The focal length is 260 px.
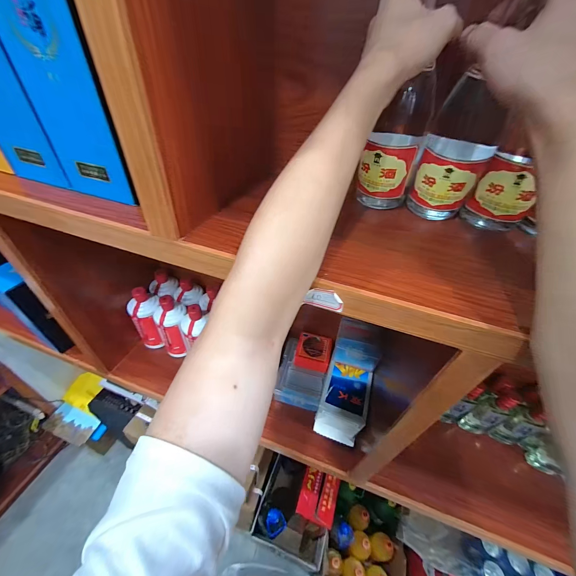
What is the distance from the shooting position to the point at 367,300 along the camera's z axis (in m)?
0.234

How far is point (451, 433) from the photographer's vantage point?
2.116 ft

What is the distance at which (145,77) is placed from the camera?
18.7 cm

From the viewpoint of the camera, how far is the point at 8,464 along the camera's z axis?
1.421 metres

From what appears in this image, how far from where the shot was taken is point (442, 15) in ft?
0.733

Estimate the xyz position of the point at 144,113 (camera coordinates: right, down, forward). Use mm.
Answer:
(-109, -132, 196)

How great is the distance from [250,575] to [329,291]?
0.673m

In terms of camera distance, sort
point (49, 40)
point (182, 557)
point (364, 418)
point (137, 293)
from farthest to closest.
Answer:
point (137, 293)
point (364, 418)
point (49, 40)
point (182, 557)

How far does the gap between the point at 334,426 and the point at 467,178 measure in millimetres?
496

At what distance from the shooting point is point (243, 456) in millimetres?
162

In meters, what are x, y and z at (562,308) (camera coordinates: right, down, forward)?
(0.183, 0.014, 0.173)

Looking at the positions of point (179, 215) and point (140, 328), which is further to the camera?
point (140, 328)

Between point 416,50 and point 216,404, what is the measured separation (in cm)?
32.2

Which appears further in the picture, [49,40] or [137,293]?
[137,293]

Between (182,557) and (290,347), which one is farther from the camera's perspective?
(290,347)

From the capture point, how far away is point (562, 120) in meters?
0.177

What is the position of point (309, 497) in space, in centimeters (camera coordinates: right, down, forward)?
(7.8, 75.0, 92.5)

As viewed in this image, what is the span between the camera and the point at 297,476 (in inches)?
51.38

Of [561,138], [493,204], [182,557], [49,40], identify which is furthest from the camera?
[493,204]

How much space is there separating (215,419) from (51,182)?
0.402 m

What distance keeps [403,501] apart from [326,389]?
0.870 feet

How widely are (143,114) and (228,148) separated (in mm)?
150

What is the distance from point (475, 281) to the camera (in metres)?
0.256
